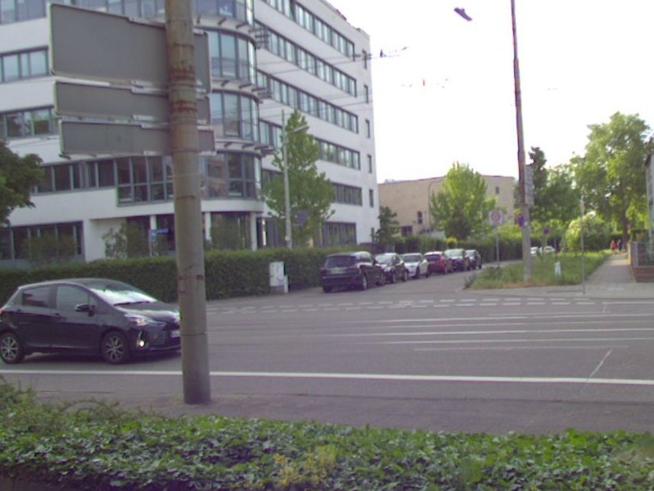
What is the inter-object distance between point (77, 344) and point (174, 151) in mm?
6568

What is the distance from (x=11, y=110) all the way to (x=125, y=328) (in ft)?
111

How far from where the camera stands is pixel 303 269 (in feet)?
120

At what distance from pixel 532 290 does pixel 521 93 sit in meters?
7.15

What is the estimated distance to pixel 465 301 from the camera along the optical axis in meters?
26.2

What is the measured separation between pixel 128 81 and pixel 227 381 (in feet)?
15.2

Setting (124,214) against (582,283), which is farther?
(124,214)

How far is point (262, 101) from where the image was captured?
171 feet

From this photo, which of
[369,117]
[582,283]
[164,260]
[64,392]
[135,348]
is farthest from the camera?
[369,117]

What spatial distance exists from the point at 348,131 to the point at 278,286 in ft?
118

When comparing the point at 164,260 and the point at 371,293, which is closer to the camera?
the point at 371,293

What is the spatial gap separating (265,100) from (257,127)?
2125 millimetres

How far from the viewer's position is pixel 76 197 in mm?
43376

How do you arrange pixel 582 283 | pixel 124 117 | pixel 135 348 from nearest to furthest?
pixel 124 117 < pixel 135 348 < pixel 582 283

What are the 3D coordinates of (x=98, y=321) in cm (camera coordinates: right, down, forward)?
(-415, 135, 1476)

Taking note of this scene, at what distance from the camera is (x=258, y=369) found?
12.7 metres

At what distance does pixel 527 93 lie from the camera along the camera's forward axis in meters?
29.9

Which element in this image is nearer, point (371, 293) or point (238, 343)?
point (238, 343)

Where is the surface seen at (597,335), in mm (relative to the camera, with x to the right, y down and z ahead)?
(4937, 1587, 14466)

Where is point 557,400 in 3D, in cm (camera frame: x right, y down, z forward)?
(264, 172, 908)

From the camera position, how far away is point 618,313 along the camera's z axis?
1879 centimetres

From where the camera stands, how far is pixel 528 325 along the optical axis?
16964mm

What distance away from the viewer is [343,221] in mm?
65748
